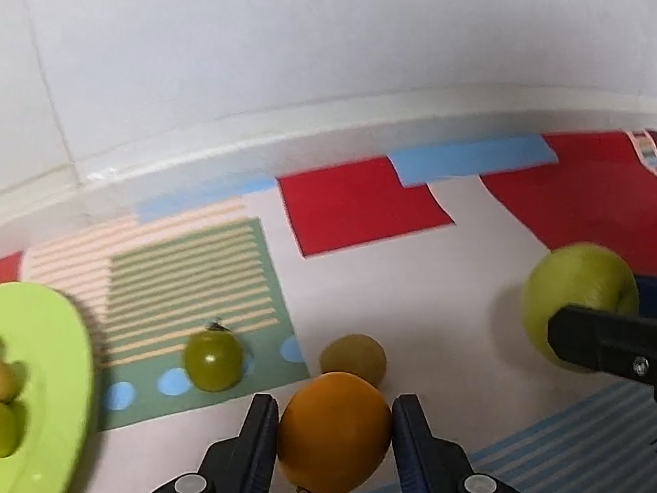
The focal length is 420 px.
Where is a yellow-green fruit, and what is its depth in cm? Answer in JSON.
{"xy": [356, 354], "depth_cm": 17.0}
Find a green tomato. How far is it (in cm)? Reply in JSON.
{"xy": [214, 354], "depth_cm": 17.5}
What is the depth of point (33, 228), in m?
0.26
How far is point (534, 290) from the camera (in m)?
0.14
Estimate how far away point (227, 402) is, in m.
0.18
